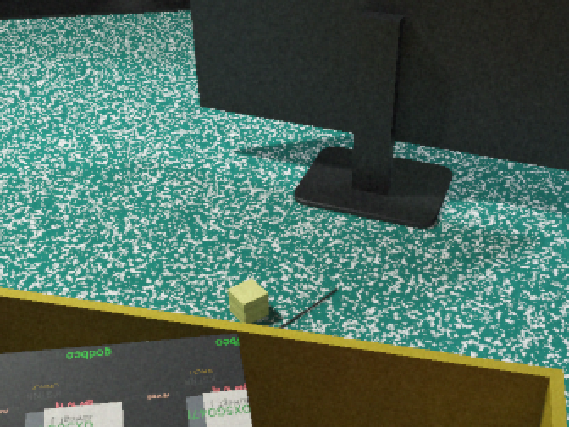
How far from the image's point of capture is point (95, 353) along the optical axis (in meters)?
0.632

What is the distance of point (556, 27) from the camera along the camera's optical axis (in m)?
0.984

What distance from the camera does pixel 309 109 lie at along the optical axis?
3.876ft

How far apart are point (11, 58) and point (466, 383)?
1.275 metres

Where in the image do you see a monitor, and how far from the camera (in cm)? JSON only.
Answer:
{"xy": [405, 17], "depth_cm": 104.9}

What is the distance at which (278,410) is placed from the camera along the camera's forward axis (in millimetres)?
772

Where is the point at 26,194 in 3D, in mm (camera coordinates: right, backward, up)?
(-398, -1222, 29)

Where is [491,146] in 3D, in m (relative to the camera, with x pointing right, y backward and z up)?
(0.292, -1.104, 0.094)

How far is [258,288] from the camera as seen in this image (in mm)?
973

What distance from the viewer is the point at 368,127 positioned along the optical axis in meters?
1.130

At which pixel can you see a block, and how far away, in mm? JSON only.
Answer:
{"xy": [248, 302], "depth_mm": 953}

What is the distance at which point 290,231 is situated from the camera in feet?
3.708

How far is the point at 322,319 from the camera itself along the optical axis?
978 mm
